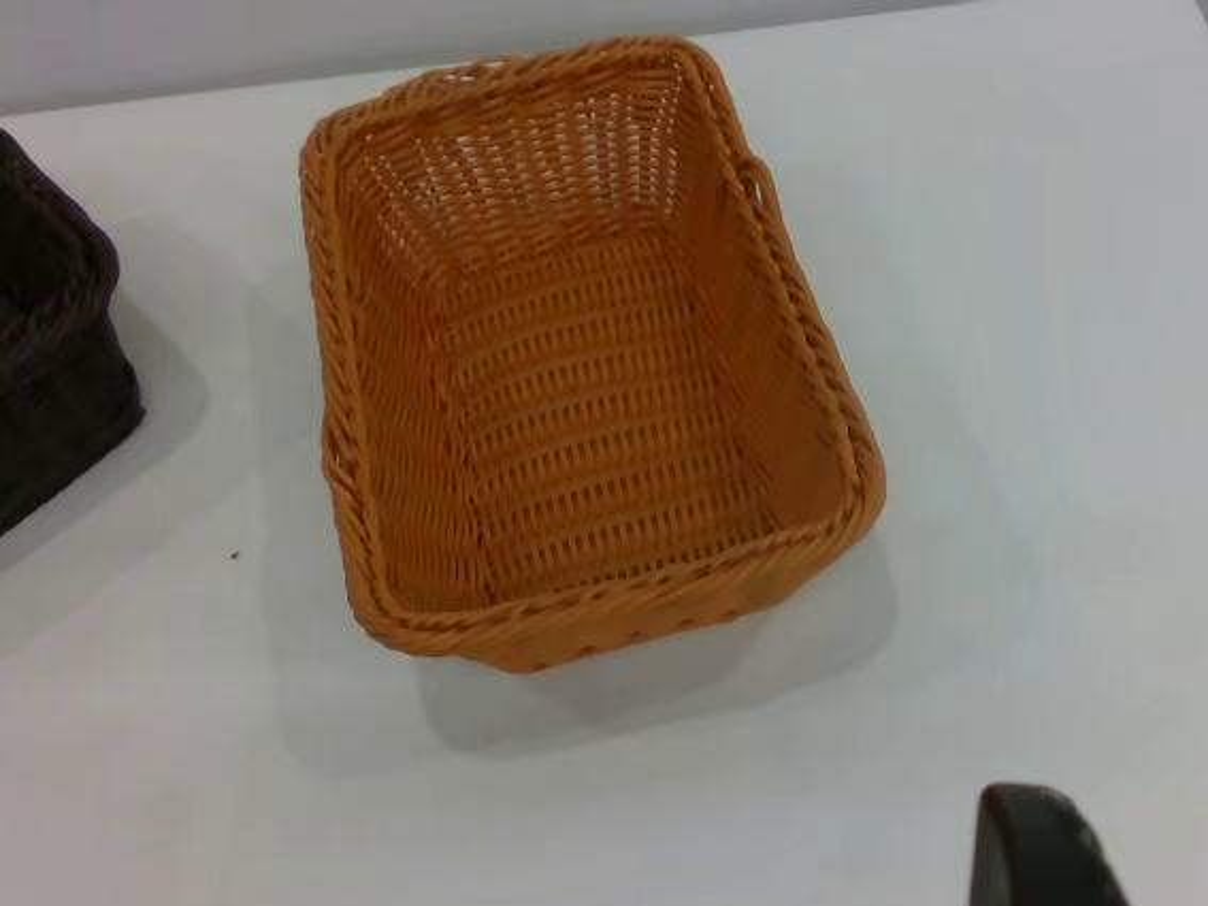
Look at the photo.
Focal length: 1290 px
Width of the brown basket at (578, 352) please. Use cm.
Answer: It measures about 19.1 cm.
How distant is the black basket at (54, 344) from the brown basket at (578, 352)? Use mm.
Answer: approx 219 mm
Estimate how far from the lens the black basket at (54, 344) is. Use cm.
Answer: I'd say 53.2 cm.
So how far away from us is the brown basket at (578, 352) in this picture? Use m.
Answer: I'd say 0.600 m.
